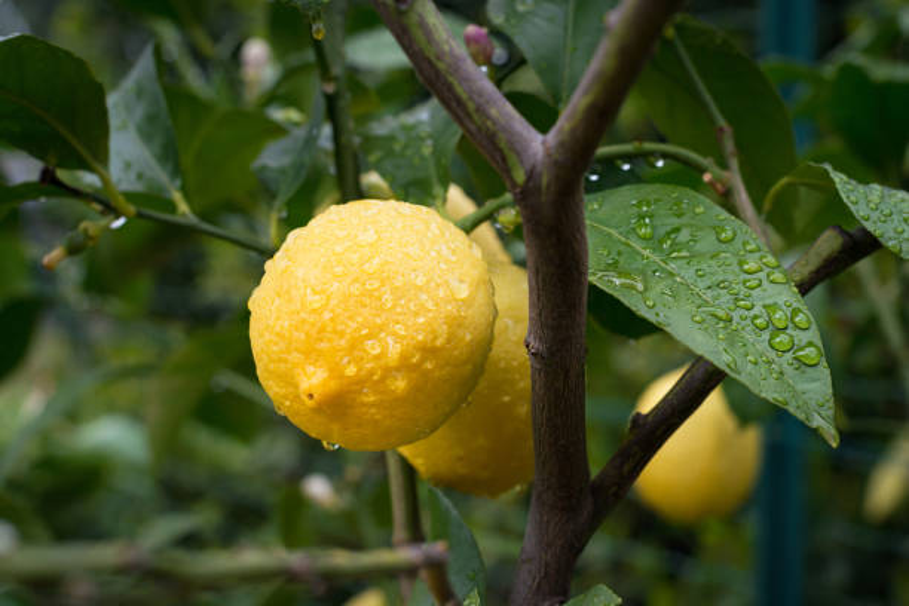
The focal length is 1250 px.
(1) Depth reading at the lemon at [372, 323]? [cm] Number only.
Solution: 33.3
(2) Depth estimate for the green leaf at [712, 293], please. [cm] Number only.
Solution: 32.6
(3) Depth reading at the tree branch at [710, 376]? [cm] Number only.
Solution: 34.4
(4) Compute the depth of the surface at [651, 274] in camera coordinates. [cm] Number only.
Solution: 33.5
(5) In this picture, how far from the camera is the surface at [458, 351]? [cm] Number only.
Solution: 33.8
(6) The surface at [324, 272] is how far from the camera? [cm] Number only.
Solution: 33.6
